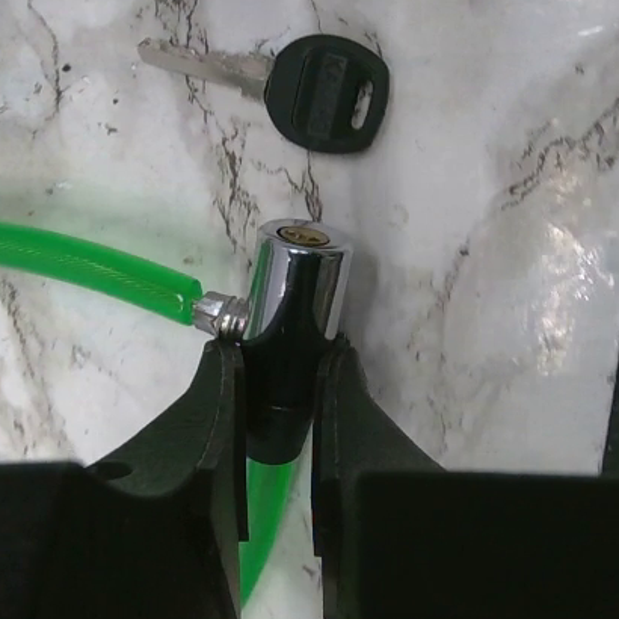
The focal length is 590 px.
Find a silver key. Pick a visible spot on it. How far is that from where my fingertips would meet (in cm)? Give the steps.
Where the fingertips would meet: pixel (290, 361), depth ~ 14.9 cm
Silver key: pixel (246, 71), depth ~ 14.5 cm
Ahead = object depth - fingertip depth = 14.5 - 14.9 = -0.4 cm
Right of the fingertips ~ -1.1 cm
Down from the fingertips ~ -7.2 cm
Distance = sqrt(ahead**2 + right**2 + down**2) = sqrt((-0.4)**2 + (-1.1)**2 + (-7.2)**2) = 7.3 cm
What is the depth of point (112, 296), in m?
0.15
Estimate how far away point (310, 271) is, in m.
0.12
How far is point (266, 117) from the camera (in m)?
0.15
